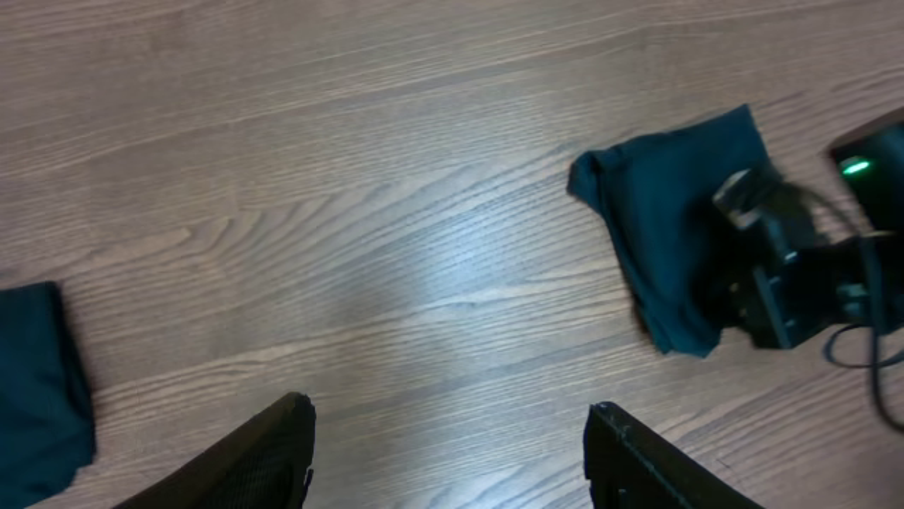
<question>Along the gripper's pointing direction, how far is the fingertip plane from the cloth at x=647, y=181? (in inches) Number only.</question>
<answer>13.6</answer>
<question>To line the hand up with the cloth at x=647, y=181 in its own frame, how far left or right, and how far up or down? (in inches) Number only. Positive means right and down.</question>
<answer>[+7.1, +2.1]</answer>
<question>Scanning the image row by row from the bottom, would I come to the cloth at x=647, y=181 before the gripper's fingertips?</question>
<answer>no</answer>
